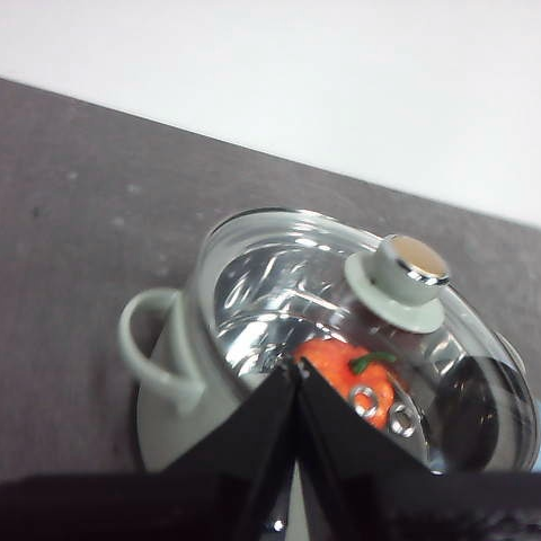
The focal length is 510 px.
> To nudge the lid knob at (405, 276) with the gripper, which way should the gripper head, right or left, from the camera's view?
right
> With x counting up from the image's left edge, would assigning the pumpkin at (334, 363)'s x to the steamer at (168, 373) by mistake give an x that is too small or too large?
too large
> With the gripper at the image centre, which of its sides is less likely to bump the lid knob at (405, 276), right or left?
left
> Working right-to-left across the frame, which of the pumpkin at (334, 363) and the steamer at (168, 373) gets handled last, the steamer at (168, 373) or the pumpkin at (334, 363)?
the steamer
